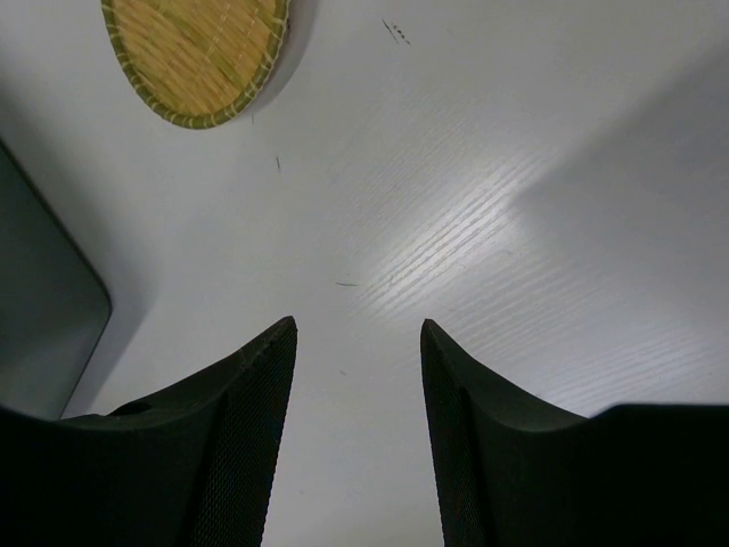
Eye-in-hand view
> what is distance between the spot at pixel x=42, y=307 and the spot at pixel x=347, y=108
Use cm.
Straight line: 35.6 centimeters.
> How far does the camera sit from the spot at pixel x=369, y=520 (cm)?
Somewhere near 36.9 centimeters.
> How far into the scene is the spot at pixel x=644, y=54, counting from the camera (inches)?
Looks like 7.6 inches.
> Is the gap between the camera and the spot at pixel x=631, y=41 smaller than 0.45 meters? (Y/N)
Y
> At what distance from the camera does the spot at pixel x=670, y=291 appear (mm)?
Roughly 213 millimeters.
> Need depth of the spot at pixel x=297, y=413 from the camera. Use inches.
Close to 14.8 inches.
